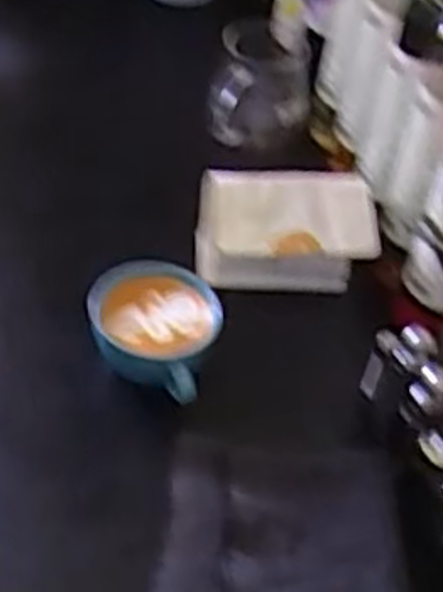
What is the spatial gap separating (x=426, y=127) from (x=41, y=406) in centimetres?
36.2

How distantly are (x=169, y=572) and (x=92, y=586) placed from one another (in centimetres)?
5.3

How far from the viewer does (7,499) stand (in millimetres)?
674

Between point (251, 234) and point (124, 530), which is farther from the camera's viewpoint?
point (251, 234)

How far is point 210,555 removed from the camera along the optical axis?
0.658m

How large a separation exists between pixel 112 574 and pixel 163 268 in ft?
0.806

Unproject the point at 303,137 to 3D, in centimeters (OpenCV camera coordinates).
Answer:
(8.2, -16.0, 99.7)

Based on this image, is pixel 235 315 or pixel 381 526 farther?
pixel 235 315

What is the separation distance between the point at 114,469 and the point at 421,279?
0.967ft

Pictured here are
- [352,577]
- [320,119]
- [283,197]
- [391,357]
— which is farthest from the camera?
[320,119]

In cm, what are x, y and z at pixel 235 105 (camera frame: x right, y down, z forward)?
(1.3, -18.3, 94.1)

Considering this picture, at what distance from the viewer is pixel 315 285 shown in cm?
85.7

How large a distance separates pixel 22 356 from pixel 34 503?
0.465 feet

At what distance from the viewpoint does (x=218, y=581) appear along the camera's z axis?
0.643 metres

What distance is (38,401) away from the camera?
733mm

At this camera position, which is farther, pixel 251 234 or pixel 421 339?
pixel 251 234

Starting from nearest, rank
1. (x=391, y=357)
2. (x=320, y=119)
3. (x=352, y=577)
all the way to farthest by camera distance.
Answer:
(x=352, y=577)
(x=391, y=357)
(x=320, y=119)

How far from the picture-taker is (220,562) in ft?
2.142

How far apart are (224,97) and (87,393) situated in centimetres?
33.2

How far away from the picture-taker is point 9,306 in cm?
80.9

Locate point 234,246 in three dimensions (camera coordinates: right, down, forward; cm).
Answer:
(1.0, -3.9, 76.6)

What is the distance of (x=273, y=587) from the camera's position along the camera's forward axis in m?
0.640

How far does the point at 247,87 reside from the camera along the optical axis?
3.098 feet
